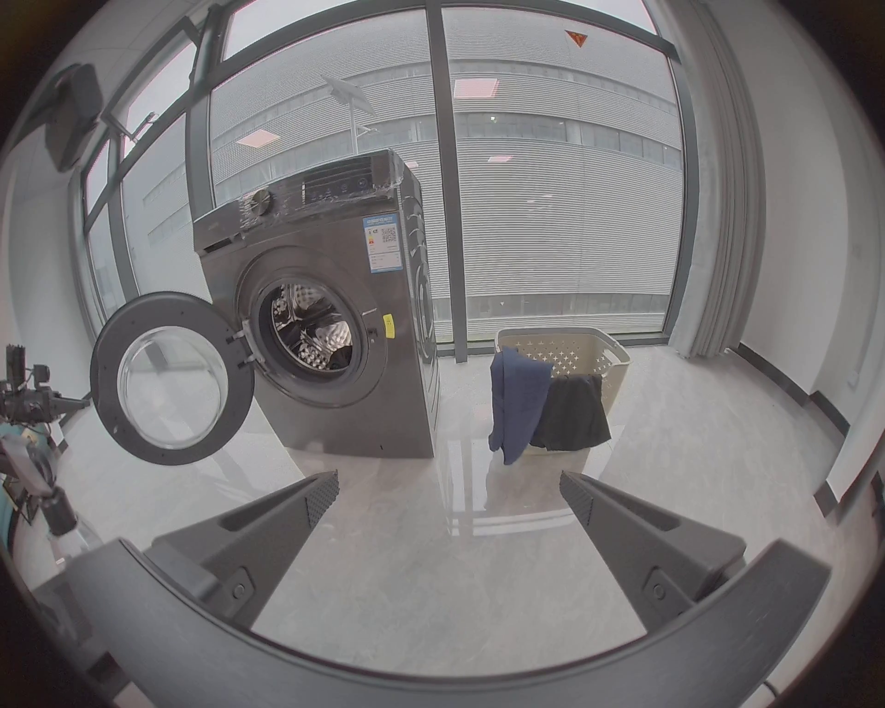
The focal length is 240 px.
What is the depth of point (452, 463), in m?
0.73
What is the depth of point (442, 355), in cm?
136.0
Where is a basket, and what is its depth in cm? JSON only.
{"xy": [576, 350], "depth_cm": 77.6}
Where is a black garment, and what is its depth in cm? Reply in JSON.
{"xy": [573, 421], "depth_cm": 56.8}
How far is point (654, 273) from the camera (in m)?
1.15
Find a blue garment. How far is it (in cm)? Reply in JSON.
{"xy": [521, 380], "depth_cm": 53.5}
